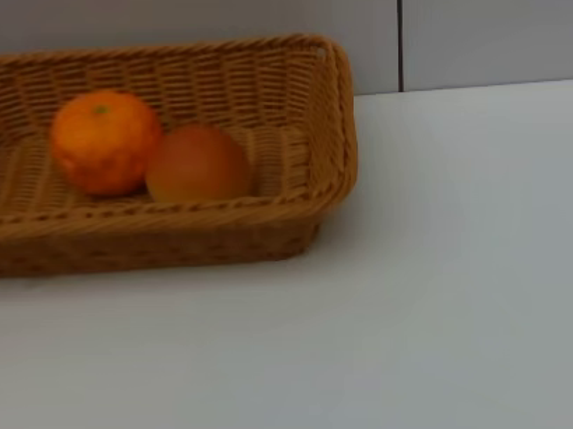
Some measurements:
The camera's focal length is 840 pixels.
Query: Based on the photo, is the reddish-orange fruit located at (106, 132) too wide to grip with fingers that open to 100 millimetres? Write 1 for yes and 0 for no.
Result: 0
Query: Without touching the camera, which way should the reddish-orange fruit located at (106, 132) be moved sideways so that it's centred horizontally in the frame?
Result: Right
